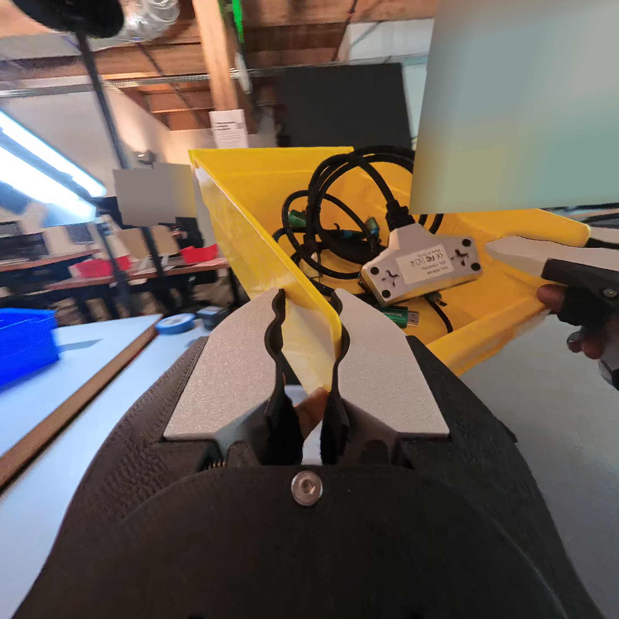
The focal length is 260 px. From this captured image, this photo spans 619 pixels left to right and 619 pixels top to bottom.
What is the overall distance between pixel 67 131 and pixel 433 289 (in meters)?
5.73

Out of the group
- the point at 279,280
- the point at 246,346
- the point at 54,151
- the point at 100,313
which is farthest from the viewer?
the point at 100,313

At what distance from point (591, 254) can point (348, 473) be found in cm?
21.6

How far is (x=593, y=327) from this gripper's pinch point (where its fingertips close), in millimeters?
198

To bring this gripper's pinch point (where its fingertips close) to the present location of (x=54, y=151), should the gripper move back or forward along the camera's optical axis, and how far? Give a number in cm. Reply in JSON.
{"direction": "forward", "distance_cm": 42.5}

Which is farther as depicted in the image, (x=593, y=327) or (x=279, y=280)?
(x=593, y=327)

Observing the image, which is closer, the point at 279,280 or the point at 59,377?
the point at 279,280

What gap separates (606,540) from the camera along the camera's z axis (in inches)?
8.51

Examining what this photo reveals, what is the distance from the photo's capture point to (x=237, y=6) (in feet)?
8.56

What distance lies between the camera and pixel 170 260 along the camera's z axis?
7.055 feet

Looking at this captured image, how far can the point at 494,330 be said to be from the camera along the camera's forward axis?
160mm

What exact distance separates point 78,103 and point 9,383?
5241 millimetres

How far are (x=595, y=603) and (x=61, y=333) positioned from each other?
103.7cm

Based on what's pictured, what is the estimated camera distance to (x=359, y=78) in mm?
604

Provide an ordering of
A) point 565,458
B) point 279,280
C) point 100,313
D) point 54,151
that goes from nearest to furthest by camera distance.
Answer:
1. point 279,280
2. point 565,458
3. point 54,151
4. point 100,313

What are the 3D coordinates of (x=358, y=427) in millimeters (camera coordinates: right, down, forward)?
(13, 31, 69)

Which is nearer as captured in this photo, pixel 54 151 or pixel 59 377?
pixel 59 377

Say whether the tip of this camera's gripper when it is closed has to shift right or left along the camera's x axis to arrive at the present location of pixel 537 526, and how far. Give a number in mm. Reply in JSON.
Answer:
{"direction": "right", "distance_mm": 42}

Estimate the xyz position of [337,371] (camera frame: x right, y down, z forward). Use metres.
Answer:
(0.008, 0.019, 0.079)

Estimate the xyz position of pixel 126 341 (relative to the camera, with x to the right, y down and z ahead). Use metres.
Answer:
(-0.434, 0.076, 0.618)

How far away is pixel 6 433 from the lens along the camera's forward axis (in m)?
0.36

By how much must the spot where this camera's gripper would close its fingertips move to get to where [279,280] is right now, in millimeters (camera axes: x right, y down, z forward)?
(-16, -6, 1)

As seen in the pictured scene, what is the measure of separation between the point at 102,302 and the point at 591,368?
2.70 m

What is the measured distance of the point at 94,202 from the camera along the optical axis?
62.5cm

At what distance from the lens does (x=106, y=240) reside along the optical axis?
77.3 centimetres

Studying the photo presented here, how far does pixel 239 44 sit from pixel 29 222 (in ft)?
13.30

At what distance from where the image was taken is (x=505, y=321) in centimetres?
16.8
